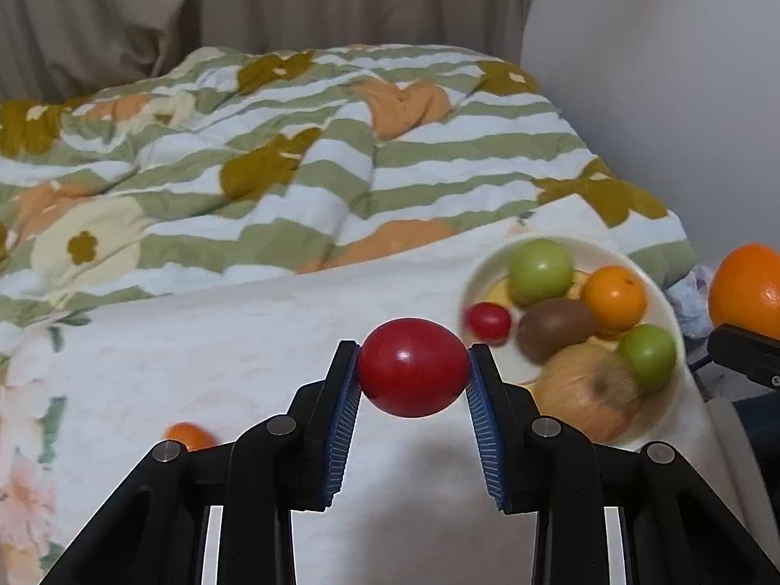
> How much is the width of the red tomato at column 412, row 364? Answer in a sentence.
The span of the red tomato at column 412, row 364 from edge to edge is 3.0 centimetres.
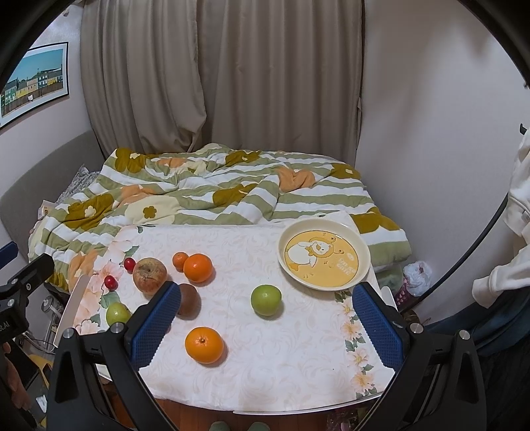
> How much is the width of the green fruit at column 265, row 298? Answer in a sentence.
The span of the green fruit at column 265, row 298 from edge to edge is 4.8 centimetres.
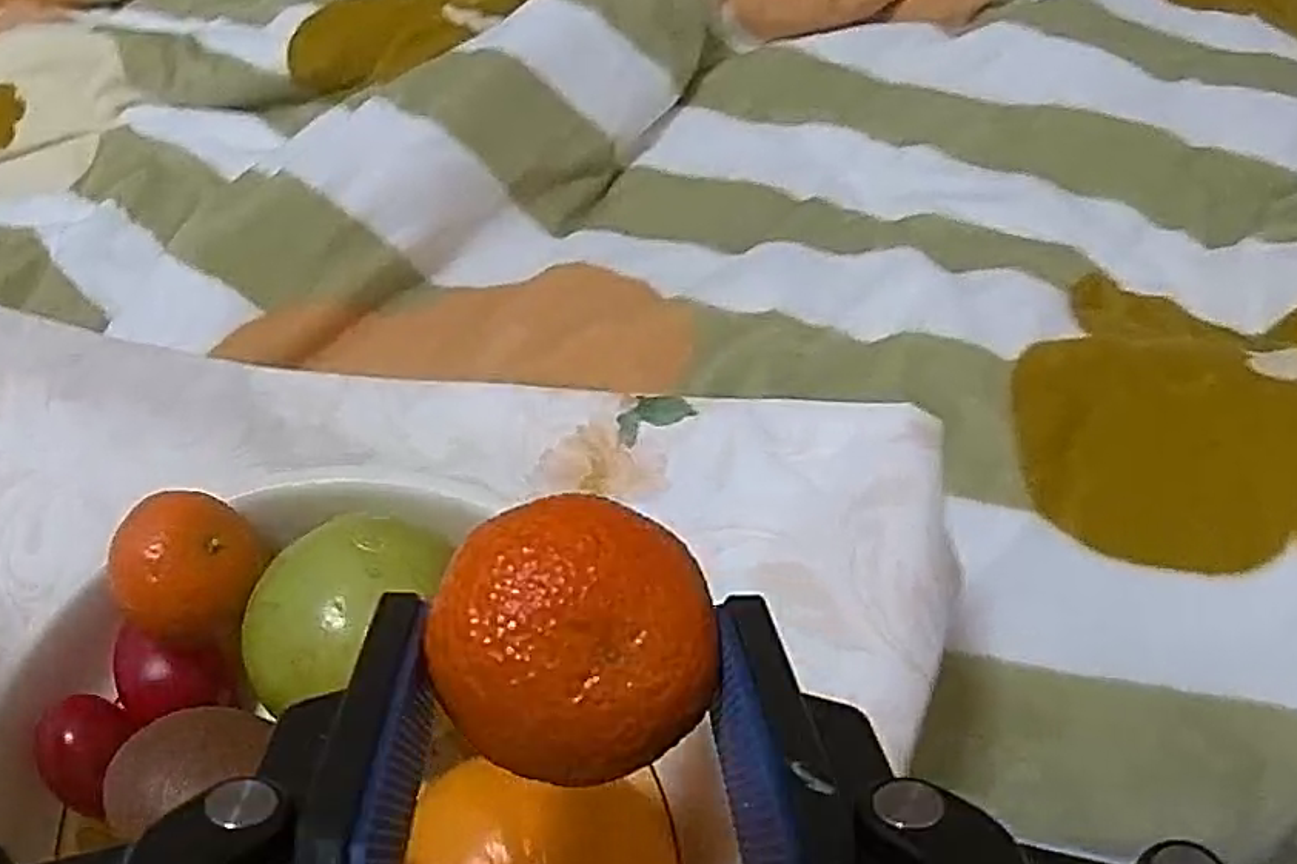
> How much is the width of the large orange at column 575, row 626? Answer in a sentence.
The span of the large orange at column 575, row 626 from edge to edge is 3.3 centimetres.
